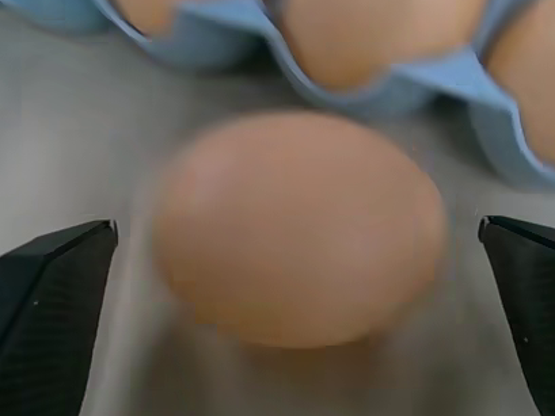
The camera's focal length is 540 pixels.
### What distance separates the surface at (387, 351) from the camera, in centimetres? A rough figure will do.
9

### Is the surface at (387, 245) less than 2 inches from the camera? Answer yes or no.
no

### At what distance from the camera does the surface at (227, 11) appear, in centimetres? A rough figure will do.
11

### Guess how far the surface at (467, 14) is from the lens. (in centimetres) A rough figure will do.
10

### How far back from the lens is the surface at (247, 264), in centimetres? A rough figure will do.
9

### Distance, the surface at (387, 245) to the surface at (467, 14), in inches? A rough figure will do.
2

